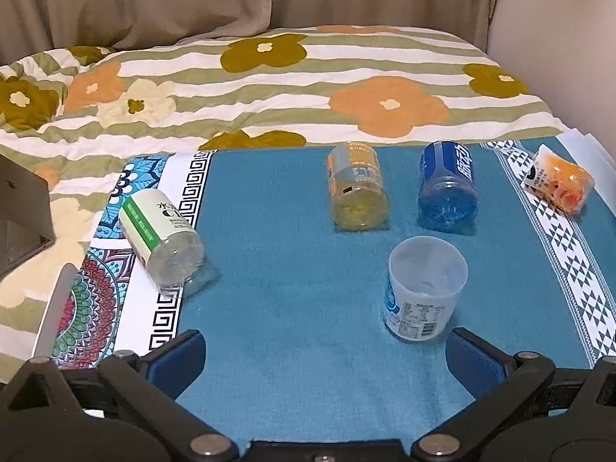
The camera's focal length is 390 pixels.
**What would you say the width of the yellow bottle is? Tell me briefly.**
Around 5.2 cm across.

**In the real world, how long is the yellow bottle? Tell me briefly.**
Estimated 9.4 cm.

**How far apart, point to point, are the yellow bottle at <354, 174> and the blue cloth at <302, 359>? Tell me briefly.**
Looks like 18.1 cm.

